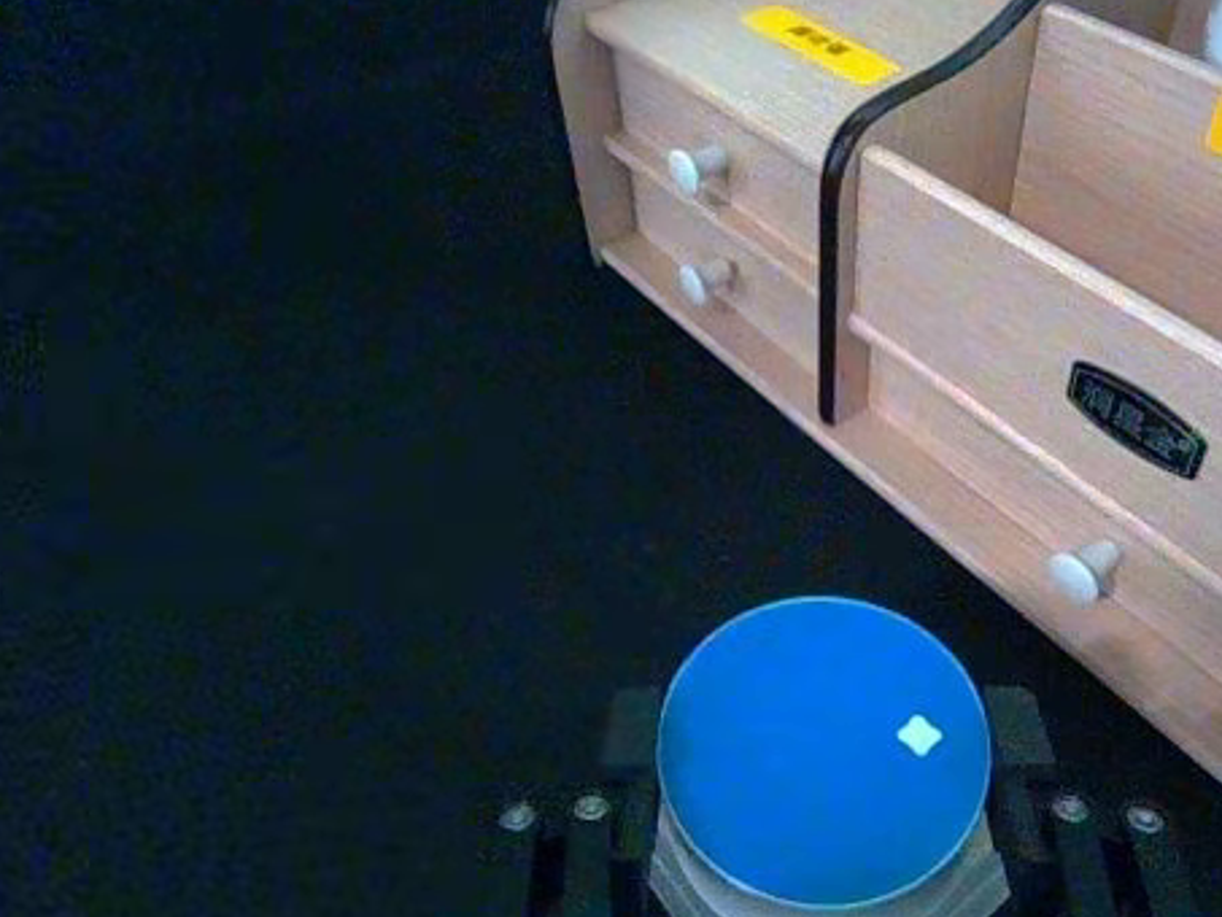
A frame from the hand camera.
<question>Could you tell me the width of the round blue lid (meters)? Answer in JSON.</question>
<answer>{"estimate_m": 0.047}</answer>
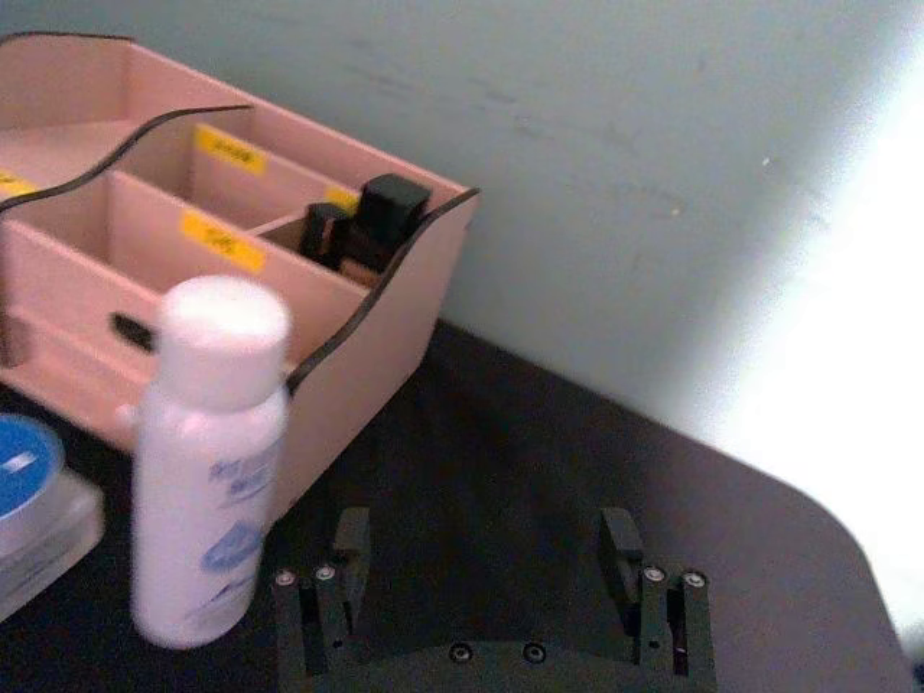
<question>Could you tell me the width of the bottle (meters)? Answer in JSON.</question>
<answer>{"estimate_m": 0.042}</answer>
